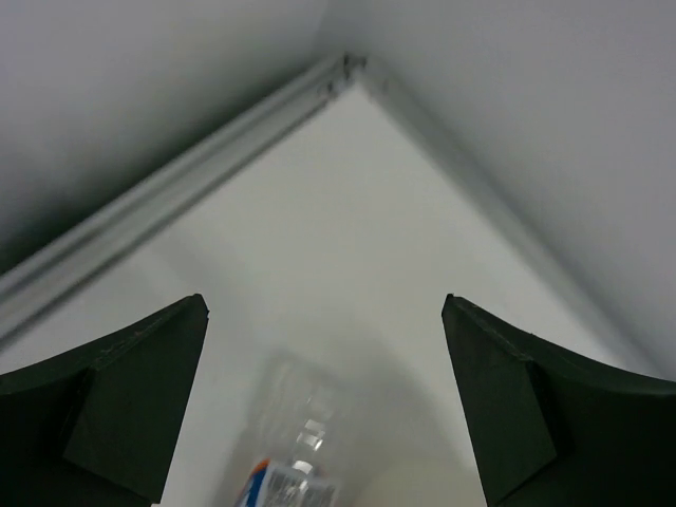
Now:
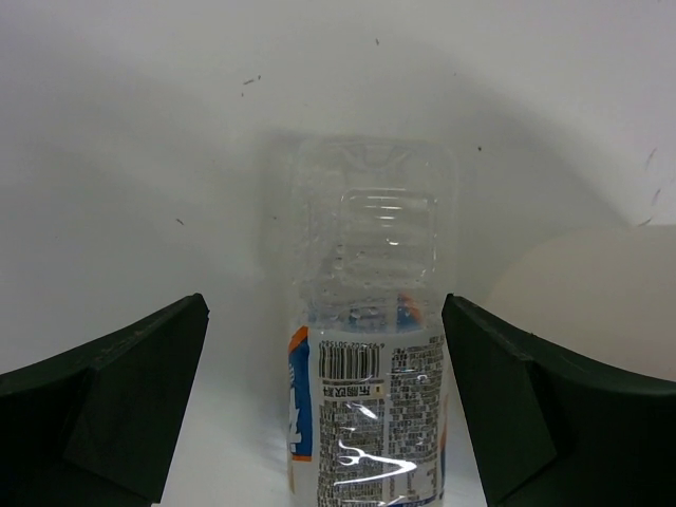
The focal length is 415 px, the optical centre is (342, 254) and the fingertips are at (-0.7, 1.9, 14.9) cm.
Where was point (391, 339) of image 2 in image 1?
[308, 480]
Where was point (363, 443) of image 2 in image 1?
out of view
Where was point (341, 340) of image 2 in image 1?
[284, 472]
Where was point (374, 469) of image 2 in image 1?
out of view
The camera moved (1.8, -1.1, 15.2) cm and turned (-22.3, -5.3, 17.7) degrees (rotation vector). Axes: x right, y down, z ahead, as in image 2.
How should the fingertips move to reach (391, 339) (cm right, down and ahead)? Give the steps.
In image 1: (308, 480)
Lens distortion: too large to triangulate
Depth ≈ 15.7 cm
Right of the camera = (x - centre x) · depth / focal length = (391 - 342) · 15.7 / 415 = 1.9 cm
Down from the camera = (y - centre y) · depth / focal length = (339 - 254) · 15.7 / 415 = 3.2 cm
From the fingertips = (right, down, depth) - fingertips = (1.9, 3.2, 15.7) - (-0.7, 1.9, 14.9) = (2.6, 1.3, 0.8) cm
Between the fingers? maybe
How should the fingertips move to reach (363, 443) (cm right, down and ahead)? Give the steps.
In image 1: out of view, so can't triangulate
Depth ≈ 15.3 cm
Right of the camera = (x - centre x) · depth / focal length = (363 - 342) · 15.3 / 415 = 0.8 cm
Down from the camera = (y - centre y) · depth / focal length = (443 - 254) · 15.3 / 415 = 7.0 cm
From the fingertips = (right, down, depth) - fingertips = (0.8, 7.0, 15.3) - (-0.7, 1.9, 14.9) = (1.5, 5.1, 0.4) cm
Between the fingers? no
